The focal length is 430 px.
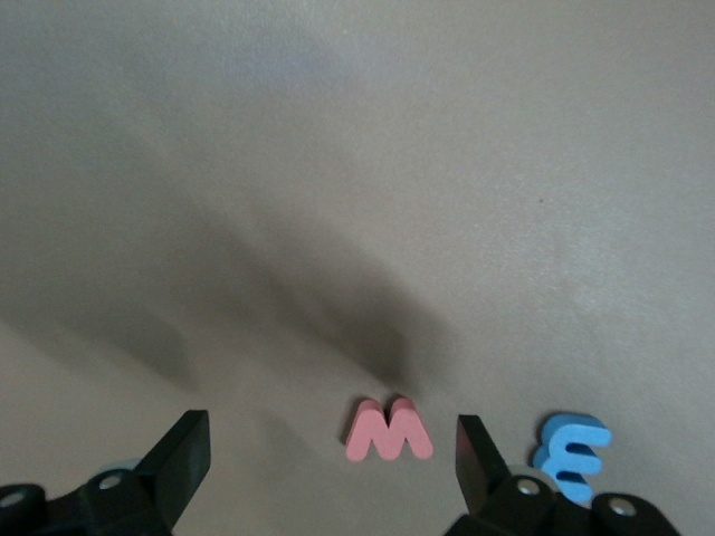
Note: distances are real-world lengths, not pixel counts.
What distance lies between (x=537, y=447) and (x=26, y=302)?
220mm

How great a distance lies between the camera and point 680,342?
17.1 centimetres

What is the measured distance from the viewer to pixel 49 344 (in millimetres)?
177

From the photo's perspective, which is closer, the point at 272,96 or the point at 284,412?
the point at 272,96

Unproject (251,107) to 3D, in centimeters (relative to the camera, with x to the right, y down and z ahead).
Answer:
(-3.9, -5.8, 15.3)

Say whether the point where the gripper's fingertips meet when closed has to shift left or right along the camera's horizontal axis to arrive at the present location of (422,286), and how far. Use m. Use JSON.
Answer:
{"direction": "right", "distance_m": 0.034}

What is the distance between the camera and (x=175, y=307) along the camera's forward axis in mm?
172

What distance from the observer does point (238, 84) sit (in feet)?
0.494

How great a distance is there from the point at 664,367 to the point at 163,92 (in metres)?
0.219

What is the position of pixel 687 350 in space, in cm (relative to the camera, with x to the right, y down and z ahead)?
(13.1, 3.1, 17.2)

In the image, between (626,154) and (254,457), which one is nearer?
(626,154)

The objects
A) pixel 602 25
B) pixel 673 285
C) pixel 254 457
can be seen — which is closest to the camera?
pixel 602 25

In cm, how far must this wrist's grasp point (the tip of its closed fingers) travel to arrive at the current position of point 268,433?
3.6

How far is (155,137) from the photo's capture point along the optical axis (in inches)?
6.13

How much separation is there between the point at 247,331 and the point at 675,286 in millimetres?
168

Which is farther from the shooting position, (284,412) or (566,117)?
(284,412)

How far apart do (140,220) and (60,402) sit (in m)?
0.090

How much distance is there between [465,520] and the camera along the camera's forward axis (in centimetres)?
8.6

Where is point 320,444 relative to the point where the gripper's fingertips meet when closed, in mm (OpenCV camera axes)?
(-7, 12, 22)

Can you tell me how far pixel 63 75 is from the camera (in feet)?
0.496

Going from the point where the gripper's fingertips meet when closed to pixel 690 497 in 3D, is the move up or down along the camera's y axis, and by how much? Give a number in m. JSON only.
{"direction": "down", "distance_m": 0.036}

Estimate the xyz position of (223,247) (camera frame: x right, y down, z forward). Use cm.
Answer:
(-5.2, -1.0, 16.5)

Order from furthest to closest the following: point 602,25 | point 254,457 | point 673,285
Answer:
1. point 254,457
2. point 673,285
3. point 602,25

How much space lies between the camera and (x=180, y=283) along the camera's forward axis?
16.9 centimetres

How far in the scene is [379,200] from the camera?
6.29 inches

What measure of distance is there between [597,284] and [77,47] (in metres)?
0.207

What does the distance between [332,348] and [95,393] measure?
0.103 metres
